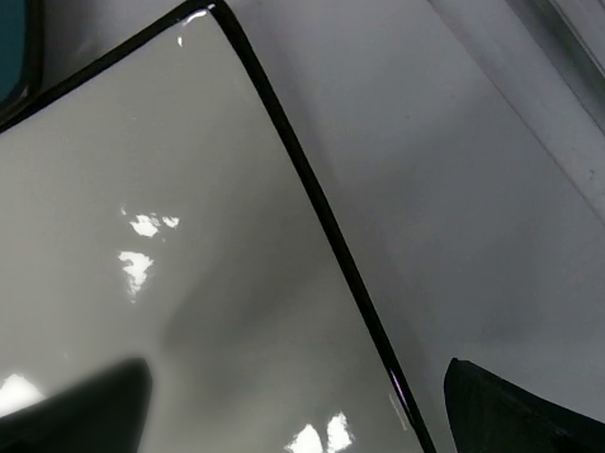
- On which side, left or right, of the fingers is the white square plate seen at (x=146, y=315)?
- Left
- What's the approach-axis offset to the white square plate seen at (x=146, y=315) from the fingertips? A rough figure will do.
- About 0.02 metres
